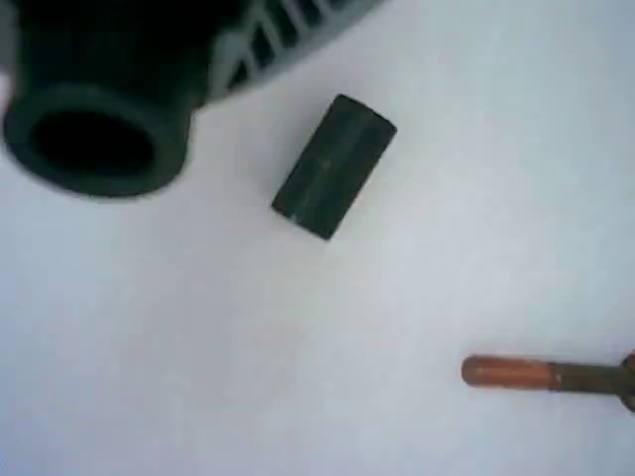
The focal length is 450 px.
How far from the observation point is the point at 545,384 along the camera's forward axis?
8.06 inches

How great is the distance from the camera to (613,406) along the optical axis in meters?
0.205

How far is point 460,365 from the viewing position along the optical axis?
0.741ft

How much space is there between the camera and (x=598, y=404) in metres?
0.207

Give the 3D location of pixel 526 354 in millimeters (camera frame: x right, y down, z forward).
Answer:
(97, 57, 220)

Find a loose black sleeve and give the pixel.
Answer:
(333,167)

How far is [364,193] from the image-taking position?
266 millimetres

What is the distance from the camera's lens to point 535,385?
8.12 inches

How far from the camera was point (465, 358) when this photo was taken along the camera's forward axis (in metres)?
0.226

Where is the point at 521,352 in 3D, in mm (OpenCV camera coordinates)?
(95, 56, 221)

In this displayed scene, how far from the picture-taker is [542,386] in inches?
8.08
